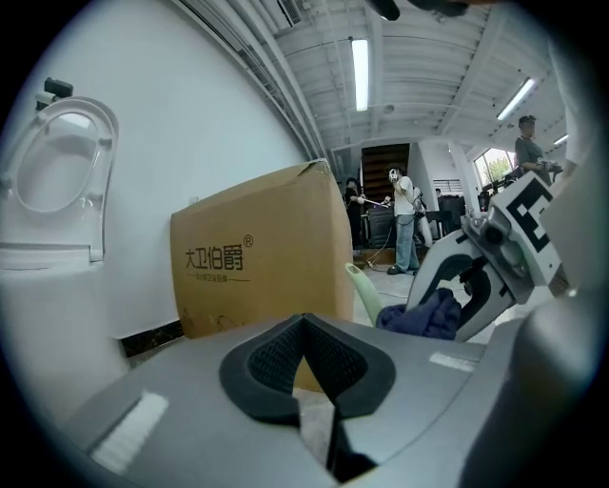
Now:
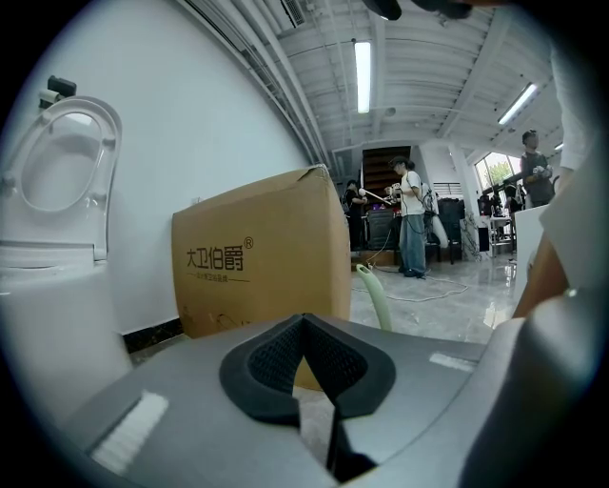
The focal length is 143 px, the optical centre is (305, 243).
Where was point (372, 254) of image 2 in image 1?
[373, 252]
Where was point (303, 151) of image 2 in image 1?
[301, 150]
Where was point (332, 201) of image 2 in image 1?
[334, 196]
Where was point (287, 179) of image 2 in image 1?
[287, 175]
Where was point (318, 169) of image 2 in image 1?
[319, 163]
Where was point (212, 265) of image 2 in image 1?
[211, 265]
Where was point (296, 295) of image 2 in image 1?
[298, 295]
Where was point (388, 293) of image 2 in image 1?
[391, 291]
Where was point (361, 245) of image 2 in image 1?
[361, 244]
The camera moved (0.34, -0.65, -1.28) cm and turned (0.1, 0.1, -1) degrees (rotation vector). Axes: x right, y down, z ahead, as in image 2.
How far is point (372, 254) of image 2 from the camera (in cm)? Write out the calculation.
Same point in image 1: (373, 252)
Lens distortion: small
Without the rotation = (373, 252) rotated by (-0.1, -0.1, 1) degrees = (373, 253)
Shift in x = 373 - 372 = 1 px, too small to triangulate
Depth ~ 265.8 cm
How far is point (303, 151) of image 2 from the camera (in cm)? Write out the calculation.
Same point in image 1: (301, 150)
Lens distortion: too large to triangulate
Depth ~ 266.8 cm
